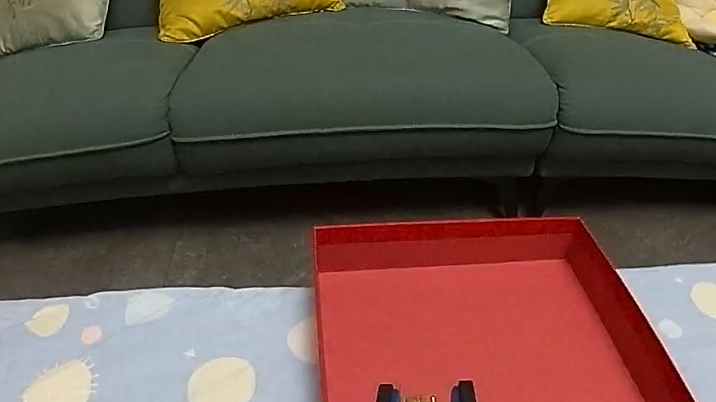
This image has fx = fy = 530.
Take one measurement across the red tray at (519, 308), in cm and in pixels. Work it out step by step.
Actual size ≈ 25.3 cm
Opposite edges: (320, 365), (666, 352)
Apparent size = √((666 - 320)² + (365 - 352)²) = 346 px
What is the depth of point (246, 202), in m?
1.171
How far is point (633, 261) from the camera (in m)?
1.133
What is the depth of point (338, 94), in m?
0.842
